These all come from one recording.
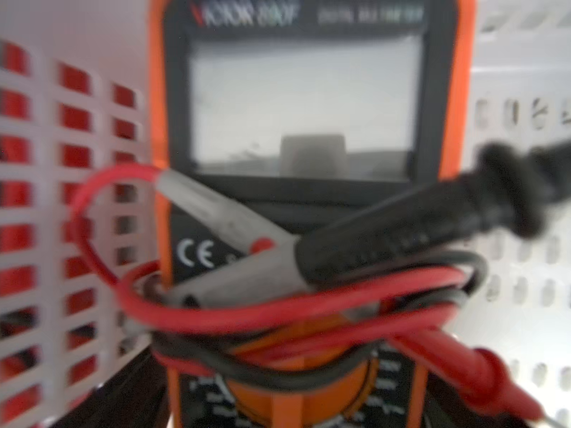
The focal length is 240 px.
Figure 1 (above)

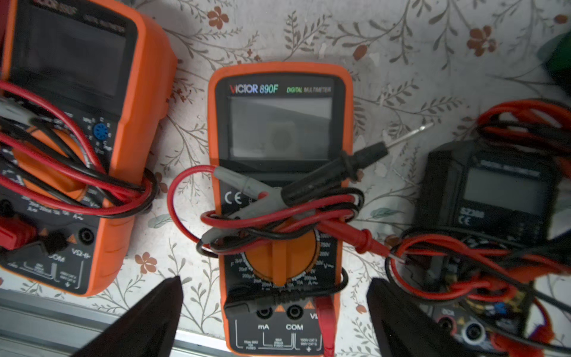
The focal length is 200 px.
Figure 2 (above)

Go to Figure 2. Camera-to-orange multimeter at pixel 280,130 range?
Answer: about 4.9 in
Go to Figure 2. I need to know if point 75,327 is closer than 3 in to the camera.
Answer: no
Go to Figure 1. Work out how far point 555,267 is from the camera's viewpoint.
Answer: about 3.5 in
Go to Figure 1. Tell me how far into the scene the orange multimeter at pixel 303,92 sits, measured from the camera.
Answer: about 2.4 in
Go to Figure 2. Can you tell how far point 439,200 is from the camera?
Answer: about 5.0 in
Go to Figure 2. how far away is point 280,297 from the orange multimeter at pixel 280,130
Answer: about 3.7 in
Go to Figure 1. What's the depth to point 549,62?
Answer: about 3.1 in
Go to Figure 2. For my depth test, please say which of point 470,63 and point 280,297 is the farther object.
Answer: point 470,63
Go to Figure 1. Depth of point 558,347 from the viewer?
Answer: about 3.6 in
